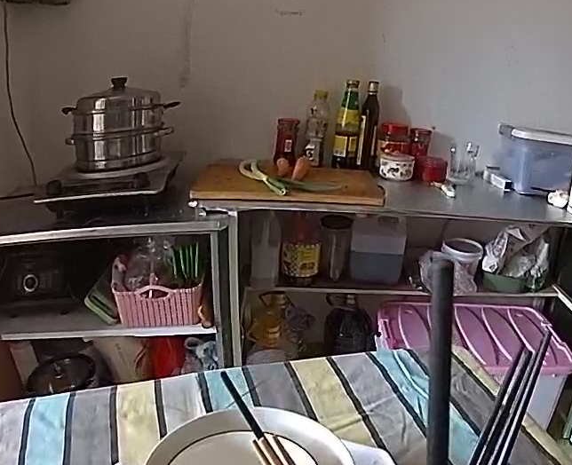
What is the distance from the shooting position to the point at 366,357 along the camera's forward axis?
64.3cm

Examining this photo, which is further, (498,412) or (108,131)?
(108,131)

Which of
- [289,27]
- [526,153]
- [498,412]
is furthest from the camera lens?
[289,27]

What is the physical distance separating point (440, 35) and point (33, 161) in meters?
1.284

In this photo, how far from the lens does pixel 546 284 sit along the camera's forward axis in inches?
63.59

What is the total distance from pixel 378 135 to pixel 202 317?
2.393 feet

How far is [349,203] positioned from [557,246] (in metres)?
0.849

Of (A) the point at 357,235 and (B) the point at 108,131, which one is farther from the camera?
(A) the point at 357,235

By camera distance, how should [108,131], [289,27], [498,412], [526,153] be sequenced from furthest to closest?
[289,27] > [526,153] > [108,131] > [498,412]

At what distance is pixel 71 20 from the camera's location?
4.917 feet

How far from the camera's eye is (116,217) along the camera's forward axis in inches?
48.32

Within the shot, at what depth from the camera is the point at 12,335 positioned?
129.3 cm

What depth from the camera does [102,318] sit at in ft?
4.320

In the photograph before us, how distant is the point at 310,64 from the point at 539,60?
0.701 m

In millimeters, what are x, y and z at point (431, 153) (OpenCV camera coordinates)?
(426, -250, 1616)

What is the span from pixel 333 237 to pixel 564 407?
867mm

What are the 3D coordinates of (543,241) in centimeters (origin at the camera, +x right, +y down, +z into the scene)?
(77.3, 0.8, 153.8)

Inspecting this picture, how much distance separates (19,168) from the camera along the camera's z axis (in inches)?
61.29

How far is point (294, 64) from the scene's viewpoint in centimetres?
156.9

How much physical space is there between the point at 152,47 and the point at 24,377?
1.016 metres

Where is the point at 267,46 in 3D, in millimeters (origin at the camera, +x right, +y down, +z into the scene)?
(-78, -549, 1556)

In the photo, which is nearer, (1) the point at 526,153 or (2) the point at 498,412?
(2) the point at 498,412

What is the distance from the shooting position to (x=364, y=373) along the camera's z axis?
0.608 m
